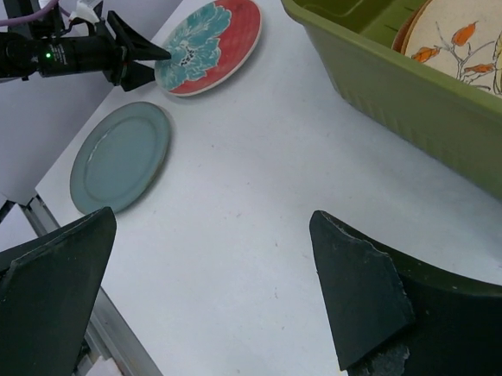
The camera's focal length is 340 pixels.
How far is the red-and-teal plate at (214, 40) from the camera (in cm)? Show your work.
Actual span ≈ 21.3 cm
Edge pixels: (163, 88), (255, 3)
Apparent span = √((255 − 163)² + (88 − 3)²) = 125 px
Distance from the camera = focal length × actual span / apparent span = 340 × 21.3 / 125 = 57.9 cm
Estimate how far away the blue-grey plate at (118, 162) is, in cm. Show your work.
Actual span ≈ 21.9 cm
Edge pixels: (82, 211), (157, 107)
Apparent span = √((157 − 82)² + (211 − 107)²) = 128 px
Distance from the camera = focal length × actual span / apparent span = 340 × 21.9 / 128 = 58.2 cm
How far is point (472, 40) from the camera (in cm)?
31.1
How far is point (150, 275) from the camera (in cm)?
46.1
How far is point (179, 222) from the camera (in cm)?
47.7
